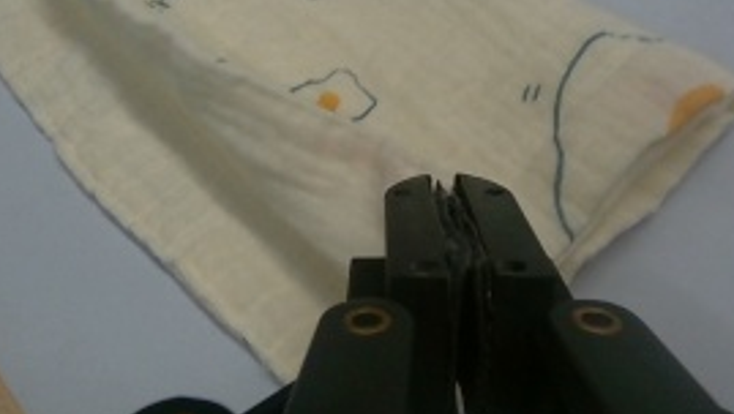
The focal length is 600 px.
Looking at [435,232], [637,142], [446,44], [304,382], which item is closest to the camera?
[304,382]

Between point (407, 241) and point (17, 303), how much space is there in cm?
12.5

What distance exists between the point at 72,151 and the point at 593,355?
0.17m

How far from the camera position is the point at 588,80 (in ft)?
0.52

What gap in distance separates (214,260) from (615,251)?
0.10m

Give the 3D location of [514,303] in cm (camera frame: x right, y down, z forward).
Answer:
(1.9, 1.3, 7.7)

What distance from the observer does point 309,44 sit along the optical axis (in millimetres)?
188

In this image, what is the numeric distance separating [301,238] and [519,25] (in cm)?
9.4

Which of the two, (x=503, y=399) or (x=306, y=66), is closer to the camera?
(x=503, y=399)

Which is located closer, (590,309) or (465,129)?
(590,309)

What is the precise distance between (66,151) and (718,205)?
0.18 metres

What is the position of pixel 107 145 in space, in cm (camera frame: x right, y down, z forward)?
(-7.9, -1.9, 18.4)

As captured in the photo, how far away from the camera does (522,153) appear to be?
153mm

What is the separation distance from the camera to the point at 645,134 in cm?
14.6

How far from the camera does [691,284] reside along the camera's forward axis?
134 millimetres

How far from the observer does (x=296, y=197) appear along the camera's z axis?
0.475ft

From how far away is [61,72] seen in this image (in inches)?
8.08

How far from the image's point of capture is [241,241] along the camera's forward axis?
6.06 inches

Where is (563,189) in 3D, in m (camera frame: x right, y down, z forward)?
(0.047, -0.004, 0.141)

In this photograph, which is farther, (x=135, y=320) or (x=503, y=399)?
(x=135, y=320)

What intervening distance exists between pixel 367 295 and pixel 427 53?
4.45 inches

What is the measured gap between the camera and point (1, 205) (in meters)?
0.18

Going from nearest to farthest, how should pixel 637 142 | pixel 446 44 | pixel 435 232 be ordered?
pixel 435 232 < pixel 637 142 < pixel 446 44
